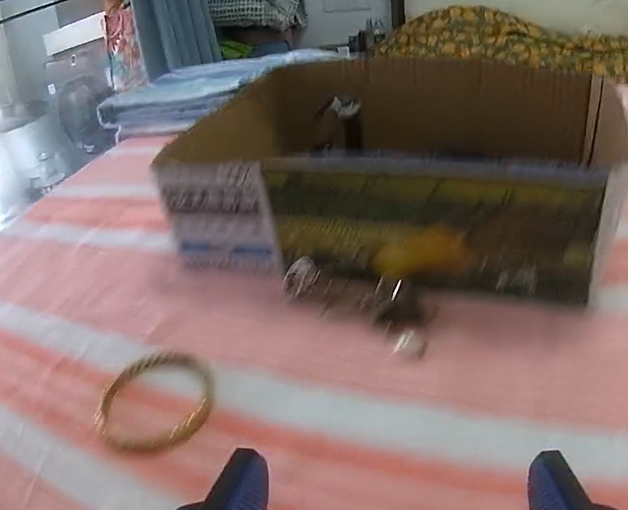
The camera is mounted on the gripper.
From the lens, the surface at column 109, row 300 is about 13 in away.
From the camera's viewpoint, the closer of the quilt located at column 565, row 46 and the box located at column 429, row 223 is the box.
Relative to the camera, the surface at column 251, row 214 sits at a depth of 12 in.
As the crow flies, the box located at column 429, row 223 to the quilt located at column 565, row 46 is 78 in.
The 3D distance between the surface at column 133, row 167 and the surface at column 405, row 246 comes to 16 in.
